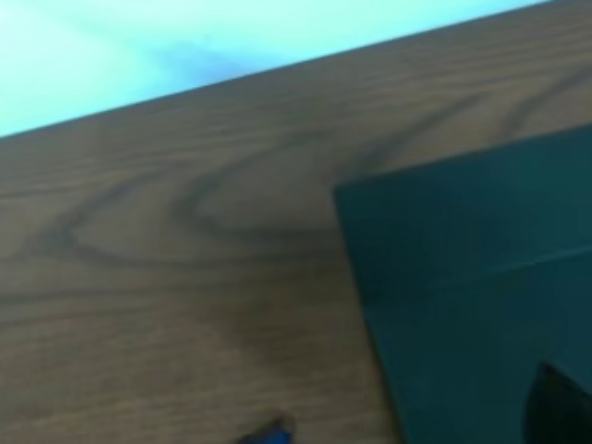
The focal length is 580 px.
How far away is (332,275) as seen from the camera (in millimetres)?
332

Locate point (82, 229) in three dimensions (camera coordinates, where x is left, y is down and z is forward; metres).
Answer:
(0.139, 0.005, 0.367)

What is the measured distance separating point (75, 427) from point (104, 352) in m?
0.041

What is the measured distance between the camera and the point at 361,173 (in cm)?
36.1

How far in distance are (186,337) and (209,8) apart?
229mm

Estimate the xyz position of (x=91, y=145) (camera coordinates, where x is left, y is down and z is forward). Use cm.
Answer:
(14.6, -5.5, 40.1)

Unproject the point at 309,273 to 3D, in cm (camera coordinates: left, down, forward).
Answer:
(-0.7, 2.9, 33.4)

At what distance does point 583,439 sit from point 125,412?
0.885 ft

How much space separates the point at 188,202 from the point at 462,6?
0.854ft

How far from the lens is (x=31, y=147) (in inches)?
16.04

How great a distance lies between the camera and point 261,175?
370 mm

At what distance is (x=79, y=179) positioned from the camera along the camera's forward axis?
0.387m

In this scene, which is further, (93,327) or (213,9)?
(213,9)

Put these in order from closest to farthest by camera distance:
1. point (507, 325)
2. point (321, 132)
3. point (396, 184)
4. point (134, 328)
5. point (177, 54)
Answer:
point (507, 325) < point (134, 328) < point (396, 184) < point (321, 132) < point (177, 54)

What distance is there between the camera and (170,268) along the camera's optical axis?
346 mm

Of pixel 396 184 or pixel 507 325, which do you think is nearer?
pixel 507 325

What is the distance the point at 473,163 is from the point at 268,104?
0.462ft

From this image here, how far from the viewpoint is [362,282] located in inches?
12.86

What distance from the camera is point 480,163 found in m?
0.353

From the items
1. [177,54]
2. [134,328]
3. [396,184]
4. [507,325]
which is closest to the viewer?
[507,325]

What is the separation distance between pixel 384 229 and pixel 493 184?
2.72 inches

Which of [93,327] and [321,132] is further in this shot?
[321,132]

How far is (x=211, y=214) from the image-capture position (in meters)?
0.360
